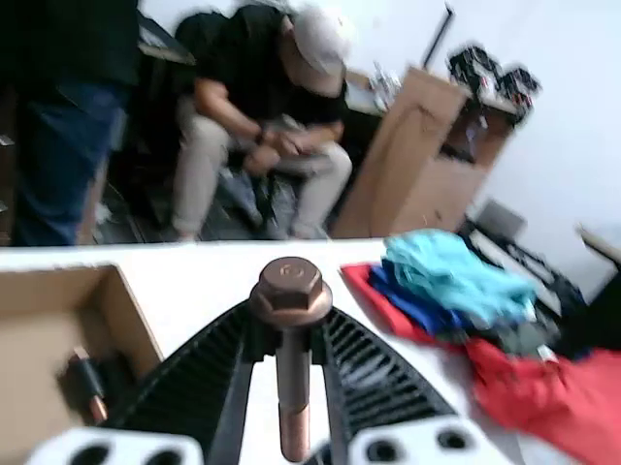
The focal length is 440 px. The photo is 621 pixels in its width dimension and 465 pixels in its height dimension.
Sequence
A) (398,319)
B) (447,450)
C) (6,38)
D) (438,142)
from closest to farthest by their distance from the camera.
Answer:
(447,450) → (398,319) → (6,38) → (438,142)

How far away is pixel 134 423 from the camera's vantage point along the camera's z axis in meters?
0.081

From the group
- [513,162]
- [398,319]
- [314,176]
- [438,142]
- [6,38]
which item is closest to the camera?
[398,319]

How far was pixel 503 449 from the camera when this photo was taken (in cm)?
40.8

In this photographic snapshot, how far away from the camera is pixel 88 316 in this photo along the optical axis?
14.84 inches

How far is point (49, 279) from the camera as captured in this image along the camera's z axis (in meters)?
0.345

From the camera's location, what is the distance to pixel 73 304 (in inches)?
14.57

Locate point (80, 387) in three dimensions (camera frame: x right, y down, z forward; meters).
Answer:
(-0.163, 0.110, 0.310)

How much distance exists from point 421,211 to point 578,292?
39.68 inches

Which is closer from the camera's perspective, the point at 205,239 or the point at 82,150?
the point at 82,150

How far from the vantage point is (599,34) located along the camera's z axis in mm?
2384

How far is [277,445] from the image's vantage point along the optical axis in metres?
0.338

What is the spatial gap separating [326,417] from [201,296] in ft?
0.572

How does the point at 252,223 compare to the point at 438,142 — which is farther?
the point at 252,223

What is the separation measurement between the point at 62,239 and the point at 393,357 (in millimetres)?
997

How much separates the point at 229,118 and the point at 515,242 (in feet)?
6.851

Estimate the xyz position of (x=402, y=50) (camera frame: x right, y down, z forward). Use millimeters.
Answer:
(591, -1178, 2854)

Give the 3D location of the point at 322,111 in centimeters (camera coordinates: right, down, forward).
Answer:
(3.8, -39.8, 144.8)

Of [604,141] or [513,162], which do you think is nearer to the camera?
[604,141]

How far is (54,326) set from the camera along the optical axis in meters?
0.356

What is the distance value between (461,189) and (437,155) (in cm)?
32.9

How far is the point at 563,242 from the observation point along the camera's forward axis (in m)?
2.508

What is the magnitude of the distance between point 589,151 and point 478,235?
76.6cm
